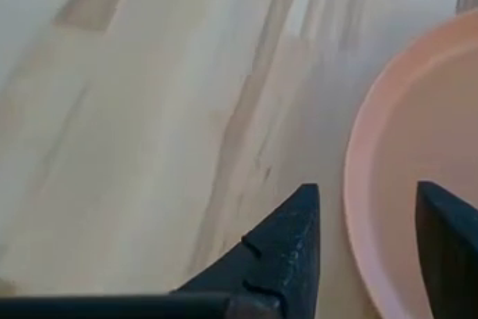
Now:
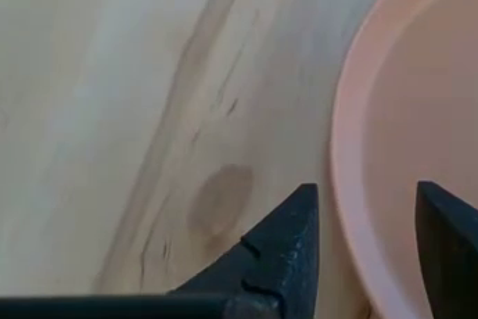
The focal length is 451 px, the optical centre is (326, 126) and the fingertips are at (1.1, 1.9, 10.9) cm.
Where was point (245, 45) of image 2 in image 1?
[273, 122]
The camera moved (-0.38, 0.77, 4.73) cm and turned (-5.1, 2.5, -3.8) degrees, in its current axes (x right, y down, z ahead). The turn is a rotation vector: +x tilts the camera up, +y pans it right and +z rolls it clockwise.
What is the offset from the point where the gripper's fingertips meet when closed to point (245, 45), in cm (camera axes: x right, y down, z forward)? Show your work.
In image 1: (273, 122)
Lens distortion: small
Without the rotation = (273, 122) rotated by (5.1, -2.5, 3.8) degrees = (254, 77)
Shift in y = 77 - 45 = 32 px
Pixels from centre = 77 - 126 = -49 px
Depth = (focal length * move down - pixels from centre * move ahead) / shift = (451 * 0.77 - (-49) * 4.73) / 32 = (347.27 - (-231.77)) / 32 = 579.04 / 32 = 18.1 cm
Right of the camera = (x - centre x) * depth / focal length = (245 - 326) * 18.1 / 451 = -3.3 cm
Down from the camera = (y - centre y) * depth / focal length = (45 - 126) * 18.1 / 451 = -3.3 cm
From the fingertips = (right, down, depth) - fingertips = (-3.3, -3.3, 18.1) - (1.1, 1.9, 10.9) = (-4.4, -5.2, 7.2) cm
Between the fingers? no
